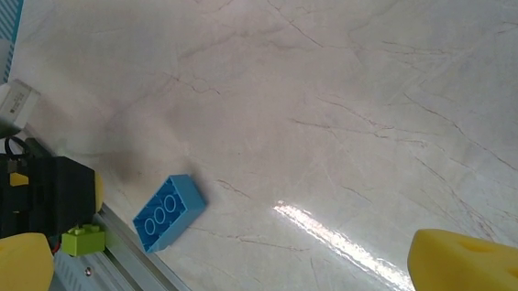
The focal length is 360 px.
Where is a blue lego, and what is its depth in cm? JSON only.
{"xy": [169, 211], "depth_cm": 27.4}
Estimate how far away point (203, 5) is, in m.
0.296
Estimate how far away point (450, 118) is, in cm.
17.4
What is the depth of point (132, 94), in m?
0.356
